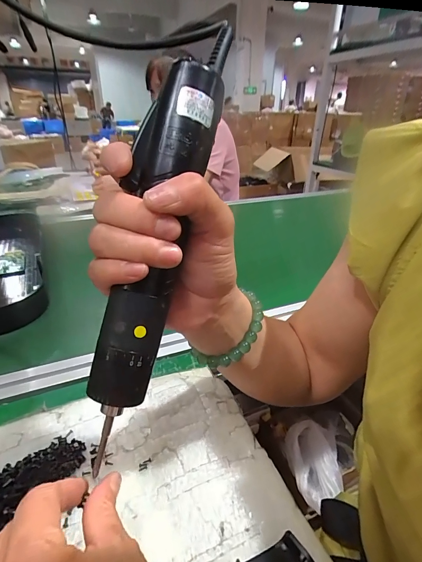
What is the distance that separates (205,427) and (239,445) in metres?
0.035

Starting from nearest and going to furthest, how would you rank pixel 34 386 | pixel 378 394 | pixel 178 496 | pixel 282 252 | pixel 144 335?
pixel 144 335, pixel 378 394, pixel 178 496, pixel 34 386, pixel 282 252

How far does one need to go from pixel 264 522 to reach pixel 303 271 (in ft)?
1.871

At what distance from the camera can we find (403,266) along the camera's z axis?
0.702ft

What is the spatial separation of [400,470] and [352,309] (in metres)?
0.117

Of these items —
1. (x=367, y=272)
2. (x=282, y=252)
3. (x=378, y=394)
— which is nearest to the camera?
(x=378, y=394)

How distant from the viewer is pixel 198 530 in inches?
9.09

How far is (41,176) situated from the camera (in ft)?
4.348

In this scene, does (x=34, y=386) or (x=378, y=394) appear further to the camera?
(x=34, y=386)

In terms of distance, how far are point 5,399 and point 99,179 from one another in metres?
0.902

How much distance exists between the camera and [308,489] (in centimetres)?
84.7

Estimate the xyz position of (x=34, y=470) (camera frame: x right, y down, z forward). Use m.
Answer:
(-0.147, 0.158, 0.261)

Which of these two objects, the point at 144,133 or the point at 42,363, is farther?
the point at 42,363

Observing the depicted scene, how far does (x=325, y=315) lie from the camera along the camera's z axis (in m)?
0.260

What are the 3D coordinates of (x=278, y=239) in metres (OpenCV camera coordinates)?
(0.147, -0.091, 0.687)

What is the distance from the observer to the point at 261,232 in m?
0.662

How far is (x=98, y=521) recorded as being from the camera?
16.2 centimetres

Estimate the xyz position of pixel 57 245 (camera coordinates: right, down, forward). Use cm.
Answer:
(-39.7, -9.1, 81.2)

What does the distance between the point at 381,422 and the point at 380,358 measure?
3.9 cm

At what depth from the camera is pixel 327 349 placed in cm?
28.8

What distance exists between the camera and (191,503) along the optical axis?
24.5cm

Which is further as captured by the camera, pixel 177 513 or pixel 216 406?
pixel 216 406

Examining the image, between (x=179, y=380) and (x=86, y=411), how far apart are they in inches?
3.90
